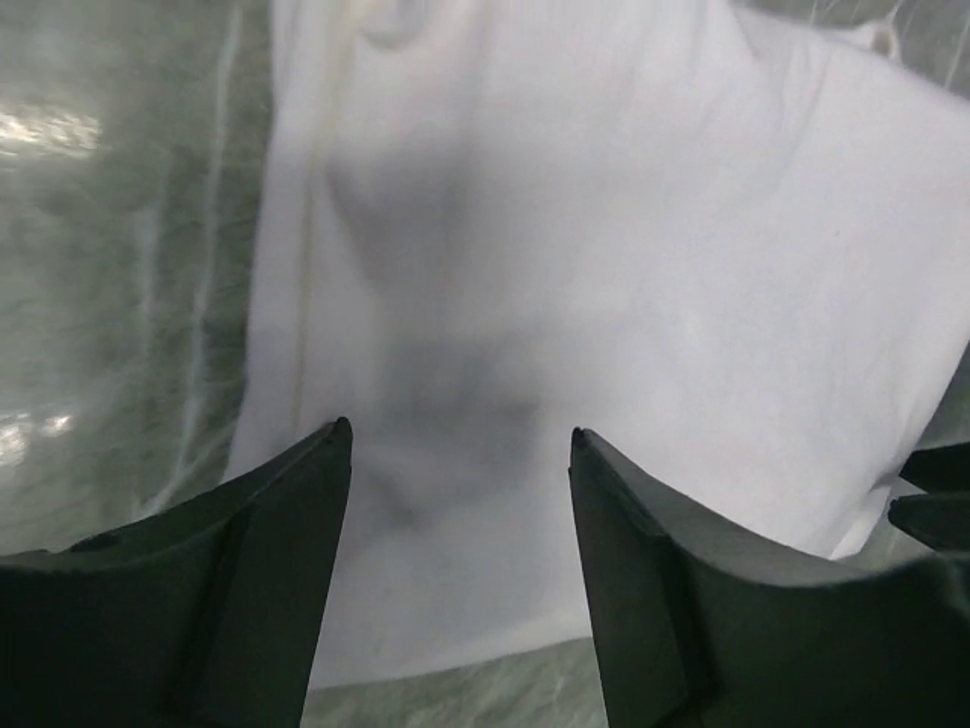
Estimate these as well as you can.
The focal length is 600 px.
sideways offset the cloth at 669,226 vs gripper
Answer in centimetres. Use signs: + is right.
+6.4
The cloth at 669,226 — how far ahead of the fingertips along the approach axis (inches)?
2.8
